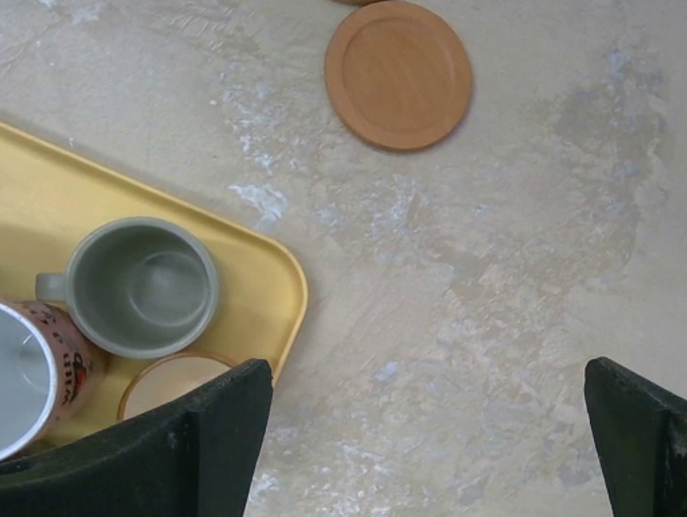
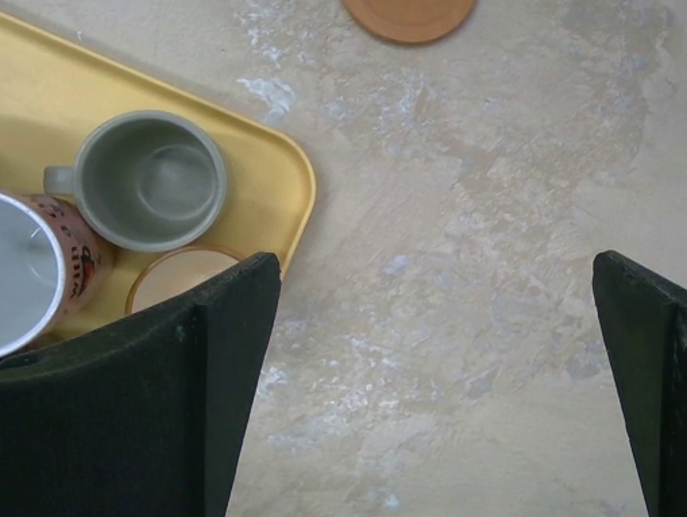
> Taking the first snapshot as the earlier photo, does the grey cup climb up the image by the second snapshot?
Yes.
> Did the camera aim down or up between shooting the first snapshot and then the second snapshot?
Down.
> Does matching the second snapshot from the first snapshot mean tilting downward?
Yes.
